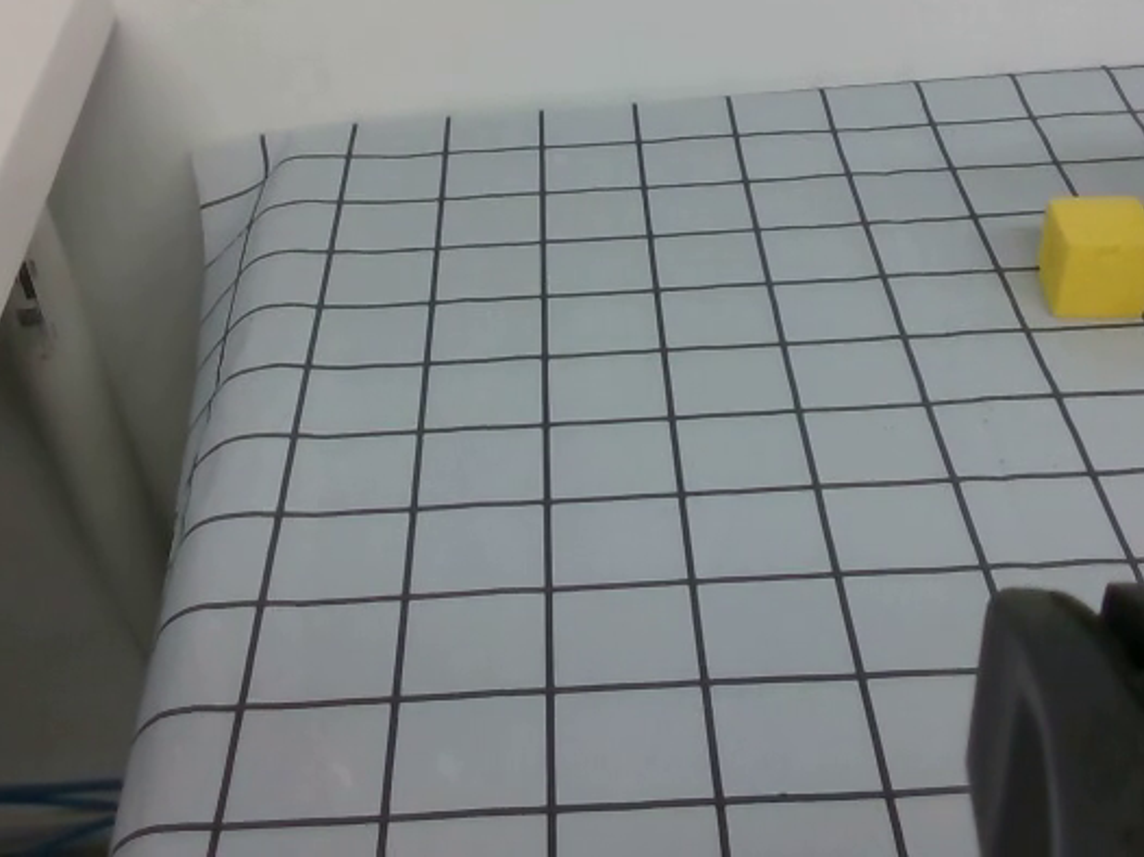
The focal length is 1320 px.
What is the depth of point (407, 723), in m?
0.42
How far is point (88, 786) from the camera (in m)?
1.13
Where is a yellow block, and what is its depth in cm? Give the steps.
Position in the image: (1099, 253)
Opposite edges: (1100, 199), (1100, 316)
Size in pixels = 316 − 199 = 117 px
Real size ≈ 4.9 cm
Distance from the camera = focal length × real size / size in pixels = 1320 × 4.9 / 117 = 55.3 cm
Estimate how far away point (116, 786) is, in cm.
112.6
